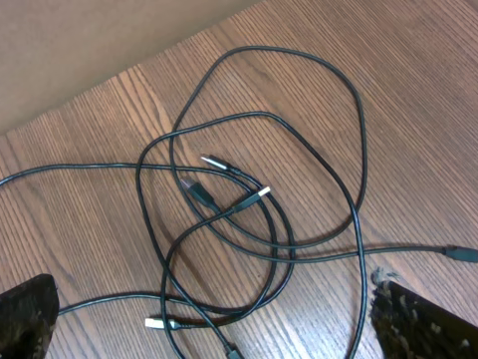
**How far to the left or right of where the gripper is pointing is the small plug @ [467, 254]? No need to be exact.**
right 23 cm

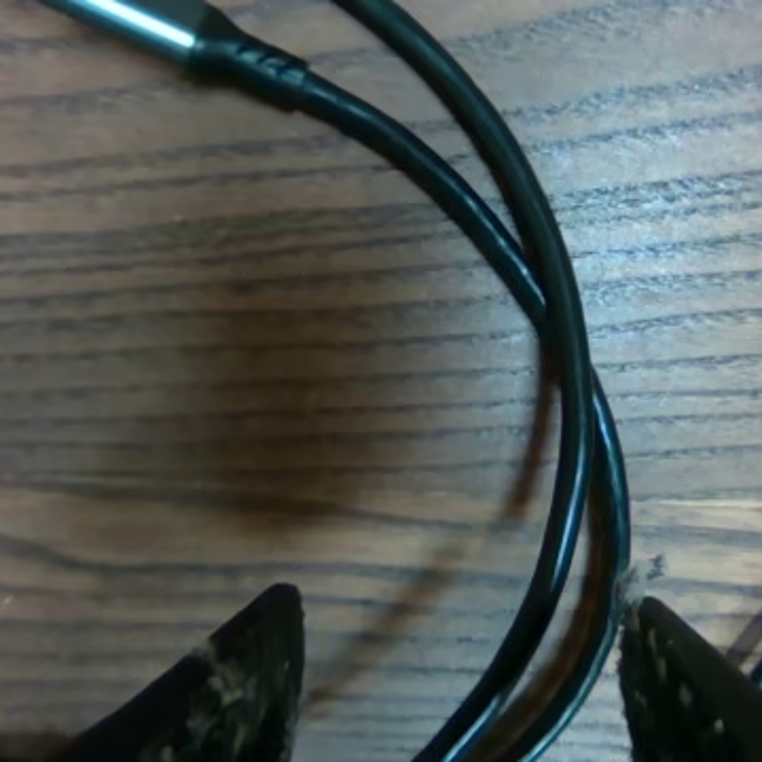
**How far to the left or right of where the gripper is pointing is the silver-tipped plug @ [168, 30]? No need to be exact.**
left 4 cm

